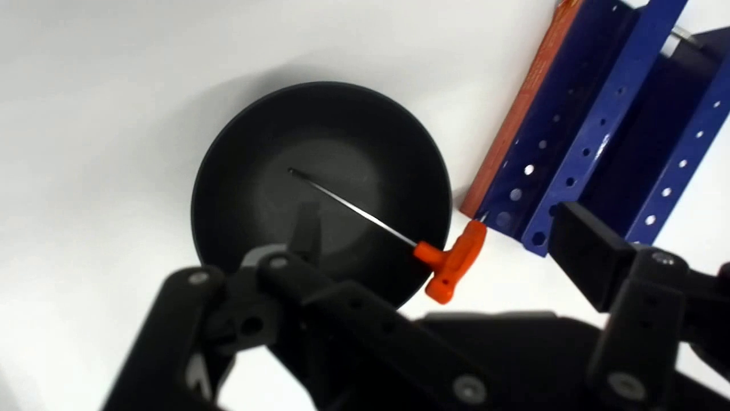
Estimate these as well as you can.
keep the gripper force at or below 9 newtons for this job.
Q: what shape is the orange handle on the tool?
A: it's shaped like a t.
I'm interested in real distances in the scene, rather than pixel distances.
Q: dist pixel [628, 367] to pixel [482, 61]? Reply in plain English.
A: Measured point to point, pixel [628, 367] and pixel [482, 61] are 33.6 cm apart.
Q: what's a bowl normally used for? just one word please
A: holding
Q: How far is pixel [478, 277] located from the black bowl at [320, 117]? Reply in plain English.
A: From pixel [478, 277] to the black bowl at [320, 117] it is 20.6 cm.
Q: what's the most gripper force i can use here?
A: you can use up to 9 newtons.
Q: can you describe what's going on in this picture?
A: a black bowl sits on a white surface with an orange-handled tool resting in it, its handle hanging over the rim. to the right there's a blue frame with rows of holes and an orange-brown strip along one side. black gripper parts are in the foreground.
